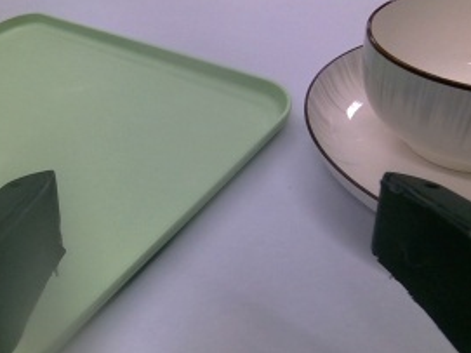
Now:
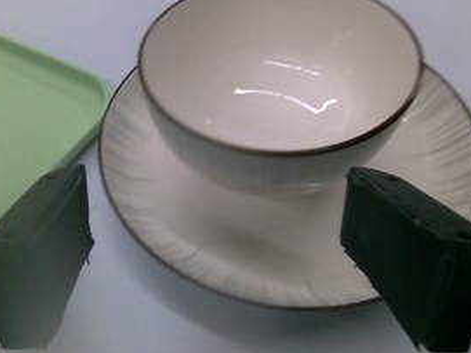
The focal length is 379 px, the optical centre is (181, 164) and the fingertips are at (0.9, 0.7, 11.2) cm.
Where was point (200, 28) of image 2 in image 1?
[408, 24]
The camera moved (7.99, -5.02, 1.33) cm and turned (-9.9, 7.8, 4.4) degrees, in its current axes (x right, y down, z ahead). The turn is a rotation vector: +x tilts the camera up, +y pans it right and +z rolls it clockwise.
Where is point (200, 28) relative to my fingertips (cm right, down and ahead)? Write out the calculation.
Same point in image 1: (408, 24)
Lens distortion: small
Without the rotation = (408, 24) rotated by (9.9, -7.8, -4.4) degrees = (345, -59)
Shift in x = 345 - 200 = 145 px
Pixels from centre = 345 - 181 = 164 px
Depth = (focal length * move right - pixels from centre * move ahead) / shift = (379 * 7.99 - 164 * 1.33) / 145 = (3028.21 - 218.12) / 145 = 2810.09 / 145 = 19.4 cm
Right of the camera = (x - centre x) * depth / focal length = (200 - 181) * 19.4 / 379 = 1.0 cm
Down from the camera = (y - centre y) * depth / focal length = (28 - 164) * 19.4 / 379 = -7.0 cm
Offset = (right, down, depth) - fingertips = (1.0, -7.0, 19.4) - (0.9, 0.7, 11.2) = (0.1, -7.7, 8.2) cm
Between the fingers? no
